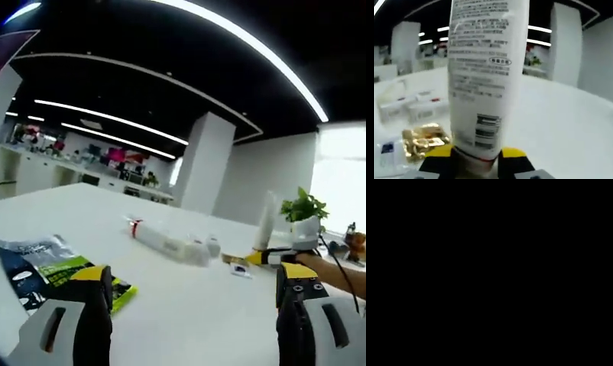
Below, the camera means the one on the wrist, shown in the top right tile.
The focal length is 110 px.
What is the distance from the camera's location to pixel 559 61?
84.98 inches

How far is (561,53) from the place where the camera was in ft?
6.885

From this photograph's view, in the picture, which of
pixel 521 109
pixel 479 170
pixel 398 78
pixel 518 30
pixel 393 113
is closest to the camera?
pixel 518 30

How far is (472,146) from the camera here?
76 millimetres

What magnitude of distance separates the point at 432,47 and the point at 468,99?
17.885ft

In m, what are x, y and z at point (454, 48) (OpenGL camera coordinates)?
(-0.023, 0.026, -0.062)

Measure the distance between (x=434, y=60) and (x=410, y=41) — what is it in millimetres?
2169

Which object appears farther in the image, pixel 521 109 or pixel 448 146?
pixel 521 109

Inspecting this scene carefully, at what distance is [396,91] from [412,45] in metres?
4.784

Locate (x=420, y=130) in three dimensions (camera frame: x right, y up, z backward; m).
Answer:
(-0.115, -0.064, -0.138)

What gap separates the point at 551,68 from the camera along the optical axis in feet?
8.054

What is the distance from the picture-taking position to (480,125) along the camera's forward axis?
0.229 ft

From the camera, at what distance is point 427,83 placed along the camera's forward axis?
38.3cm

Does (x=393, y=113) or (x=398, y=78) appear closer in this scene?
(x=393, y=113)

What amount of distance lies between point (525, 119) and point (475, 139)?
6.67 inches

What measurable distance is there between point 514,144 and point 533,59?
511.8cm

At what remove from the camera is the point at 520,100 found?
32.0 cm

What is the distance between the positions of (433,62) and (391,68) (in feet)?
4.899

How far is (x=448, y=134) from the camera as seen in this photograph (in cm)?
14.4

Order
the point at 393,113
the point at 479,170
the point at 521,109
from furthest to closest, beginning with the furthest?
the point at 521,109, the point at 393,113, the point at 479,170

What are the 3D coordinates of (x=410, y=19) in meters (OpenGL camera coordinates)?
(-3.303, 3.122, -2.957)

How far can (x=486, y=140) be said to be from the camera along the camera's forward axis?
0.237ft

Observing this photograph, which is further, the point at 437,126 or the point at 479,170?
the point at 437,126
